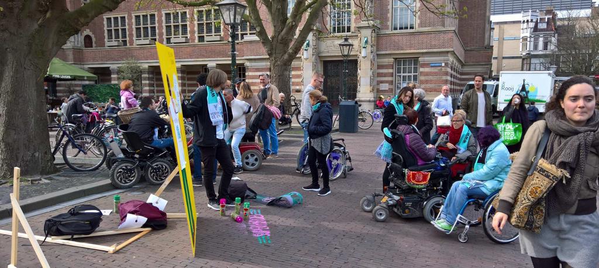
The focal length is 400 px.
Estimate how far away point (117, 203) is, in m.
5.348
